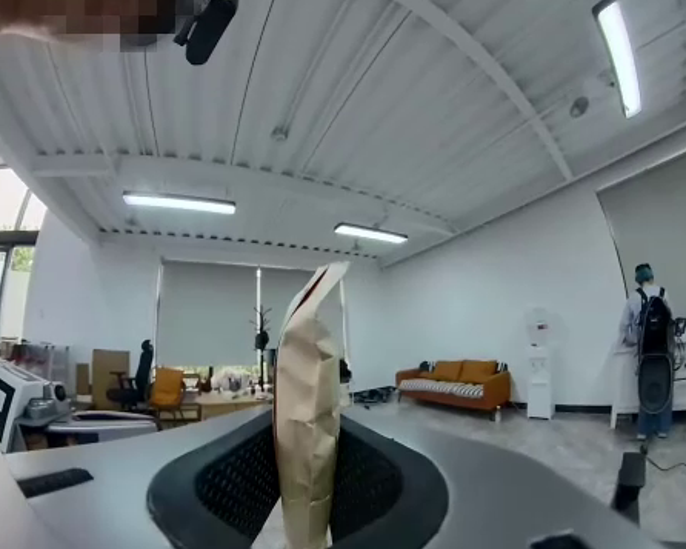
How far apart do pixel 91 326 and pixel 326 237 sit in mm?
4195

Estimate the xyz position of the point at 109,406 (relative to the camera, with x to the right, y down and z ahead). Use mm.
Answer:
(-3251, 1891, 1989)

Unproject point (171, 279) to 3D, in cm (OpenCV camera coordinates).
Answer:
(-283.6, 4.9, 321.6)

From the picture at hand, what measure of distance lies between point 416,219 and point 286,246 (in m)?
2.317

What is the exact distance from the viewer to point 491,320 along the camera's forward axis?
317.6 centimetres

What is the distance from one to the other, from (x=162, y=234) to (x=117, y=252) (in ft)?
2.736

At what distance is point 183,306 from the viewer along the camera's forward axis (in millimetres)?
3215

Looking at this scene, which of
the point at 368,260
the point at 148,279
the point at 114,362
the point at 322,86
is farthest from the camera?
the point at 368,260

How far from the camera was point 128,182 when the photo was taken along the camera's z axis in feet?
5.727

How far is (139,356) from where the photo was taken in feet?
8.503

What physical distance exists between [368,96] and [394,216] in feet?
5.588

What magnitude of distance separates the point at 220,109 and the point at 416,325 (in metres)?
4.396

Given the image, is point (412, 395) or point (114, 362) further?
point (412, 395)

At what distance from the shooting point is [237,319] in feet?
11.912

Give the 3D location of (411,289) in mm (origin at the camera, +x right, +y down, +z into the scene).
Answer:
(1362, 297, 4596)

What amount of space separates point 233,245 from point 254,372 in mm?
2267

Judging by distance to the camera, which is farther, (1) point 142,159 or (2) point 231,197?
(2) point 231,197

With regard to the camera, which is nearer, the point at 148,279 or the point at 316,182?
the point at 316,182

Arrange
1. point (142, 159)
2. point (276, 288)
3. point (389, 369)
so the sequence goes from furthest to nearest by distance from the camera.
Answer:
point (389, 369)
point (276, 288)
point (142, 159)

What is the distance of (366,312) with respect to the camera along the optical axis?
487.4 centimetres

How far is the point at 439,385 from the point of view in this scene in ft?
10.531

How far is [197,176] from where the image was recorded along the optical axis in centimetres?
188.9

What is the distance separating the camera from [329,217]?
3.355m
